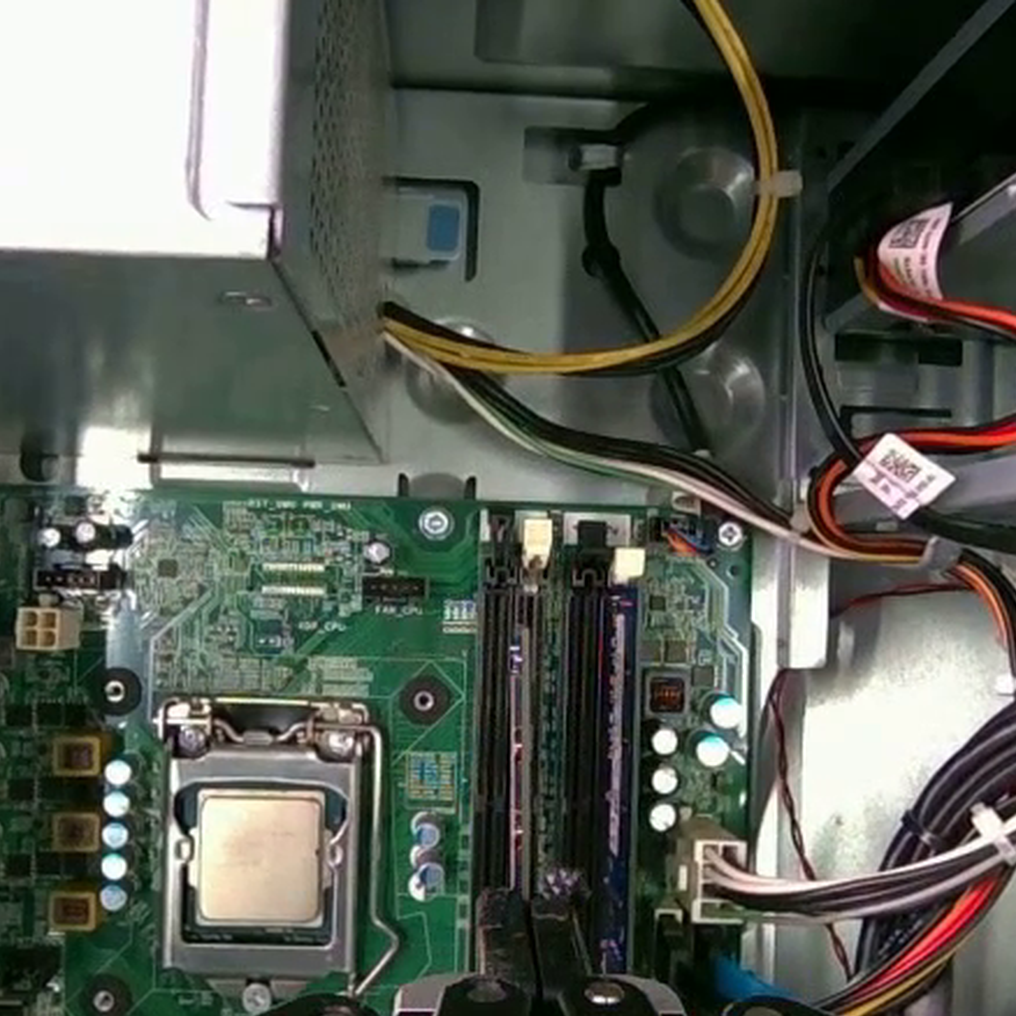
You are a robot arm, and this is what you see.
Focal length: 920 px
Prompt: What does the square metal processor socket measure across?
Response: Approximately 3.0 centimeters

Prompt: what depth is the motherboard at
Response: Approximately 21.5 centimeters

Prompt: What's the camera depth reading for the square metal processor socket?
Response: Approximately 21.8 centimeters

